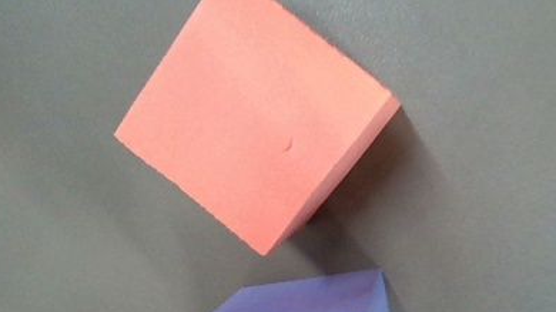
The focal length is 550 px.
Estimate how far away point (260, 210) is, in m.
0.166
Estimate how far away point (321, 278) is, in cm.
22.8
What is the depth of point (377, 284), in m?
0.209
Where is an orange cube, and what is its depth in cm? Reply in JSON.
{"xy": [254, 113], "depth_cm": 16.2}
